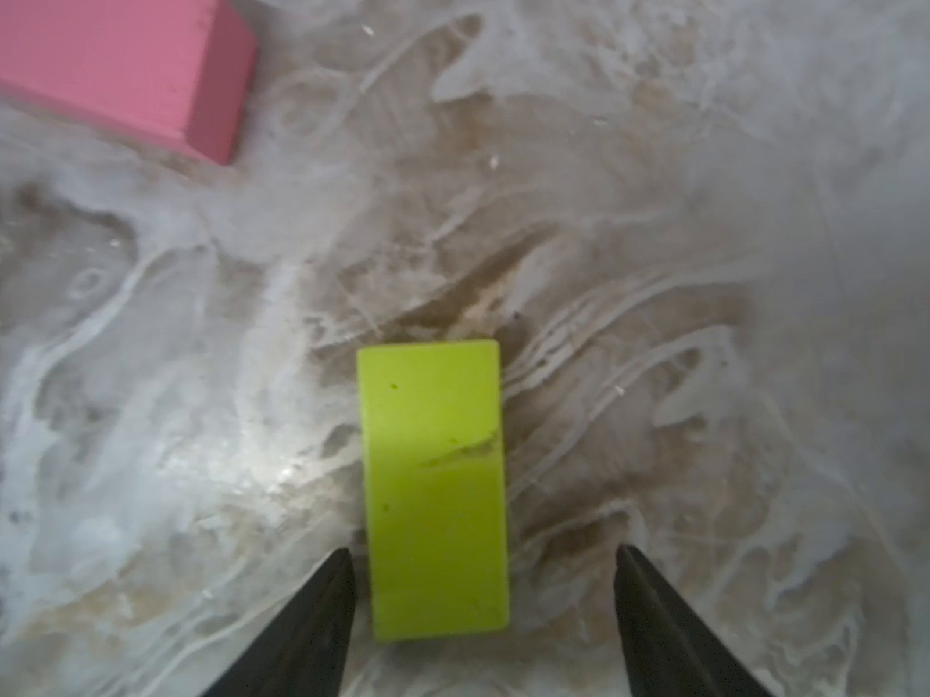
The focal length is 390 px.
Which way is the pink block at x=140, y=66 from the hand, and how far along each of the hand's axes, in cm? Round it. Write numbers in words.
left seven centimetres, up ten centimetres, forward three centimetres
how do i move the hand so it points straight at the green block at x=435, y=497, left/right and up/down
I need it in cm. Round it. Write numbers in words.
left one centimetre, up two centimetres
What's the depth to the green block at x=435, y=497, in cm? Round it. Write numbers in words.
eight centimetres
